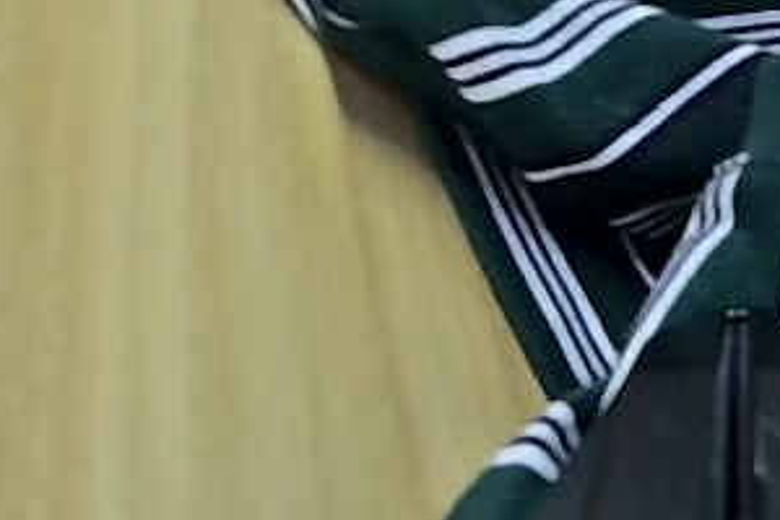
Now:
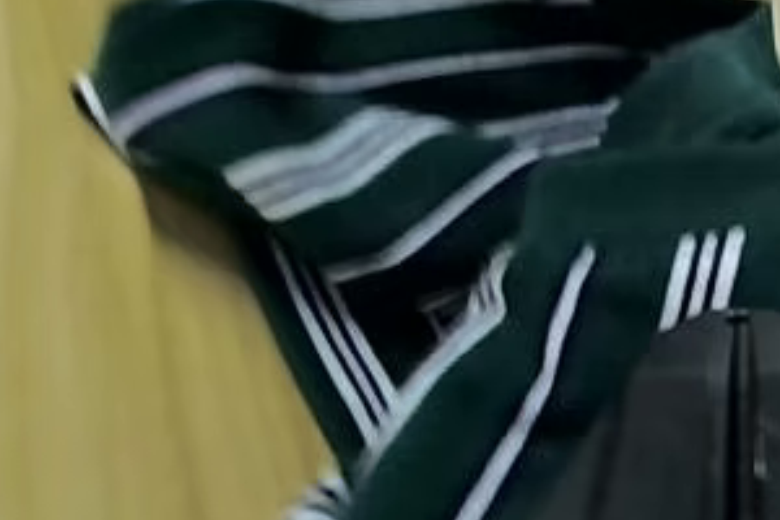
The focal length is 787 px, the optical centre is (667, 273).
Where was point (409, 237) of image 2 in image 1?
[618, 135]
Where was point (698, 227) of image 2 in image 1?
out of view
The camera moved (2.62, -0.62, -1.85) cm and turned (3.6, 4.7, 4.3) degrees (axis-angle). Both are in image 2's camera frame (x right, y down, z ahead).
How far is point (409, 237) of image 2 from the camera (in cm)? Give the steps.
In image 1: (618, 135)
Lens distortion: small
With the camera's turn undone = (618, 135) rotated by (-3.6, -4.7, -4.3) degrees = (545, 191)
Parallax in x = 545 - 409 = 136 px
Pixels from centre = 545 - 667 = -122 px
Depth = (focal length · move right - pixels from centre · move ahead) / parallax = (787 · 2.62 - (-122) · (-1.85)) / 136 = (2061.94 - 225.7) / 136 = 1836.24 / 136 = 13.5 cm
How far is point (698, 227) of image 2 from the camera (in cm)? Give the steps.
In image 1: out of view, so can't triangulate
Depth ≈ 12.3 cm
